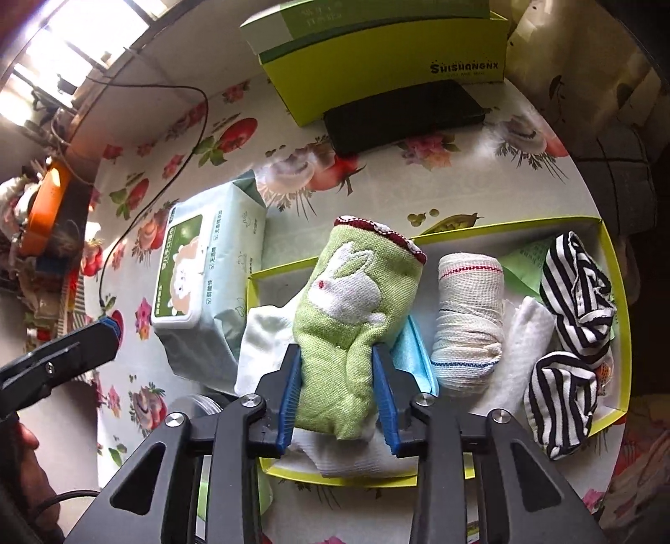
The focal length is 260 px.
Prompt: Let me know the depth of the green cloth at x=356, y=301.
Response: 11.5 cm

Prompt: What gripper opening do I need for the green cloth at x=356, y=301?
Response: 4.9 cm

